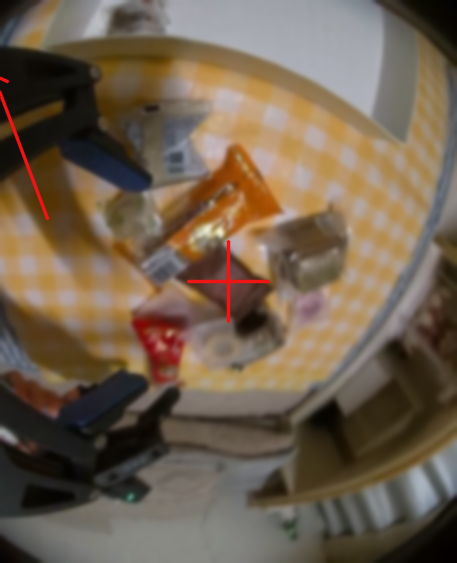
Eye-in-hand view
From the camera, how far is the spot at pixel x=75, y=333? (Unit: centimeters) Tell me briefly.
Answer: Roughly 24.0 cm from the viewpoint.
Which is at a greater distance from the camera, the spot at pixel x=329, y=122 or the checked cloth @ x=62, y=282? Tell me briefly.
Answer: The farther one is the checked cloth @ x=62, y=282.
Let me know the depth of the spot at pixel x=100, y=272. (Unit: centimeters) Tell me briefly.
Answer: The camera is 20.3 cm from the spot at pixel x=100, y=272.
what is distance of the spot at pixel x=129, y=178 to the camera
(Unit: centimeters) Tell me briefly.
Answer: Estimated at 8.8 cm.
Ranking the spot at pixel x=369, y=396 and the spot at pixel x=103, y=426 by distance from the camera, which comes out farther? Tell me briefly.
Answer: My answer is the spot at pixel x=369, y=396.
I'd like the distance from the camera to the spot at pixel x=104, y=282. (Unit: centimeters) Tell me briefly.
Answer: 20.9 cm.
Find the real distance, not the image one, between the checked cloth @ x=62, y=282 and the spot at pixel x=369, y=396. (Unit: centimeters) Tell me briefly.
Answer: Best guess: 53.2 cm.
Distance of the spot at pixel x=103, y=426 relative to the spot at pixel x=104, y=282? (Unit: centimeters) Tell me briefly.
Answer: Just about 17.3 cm.
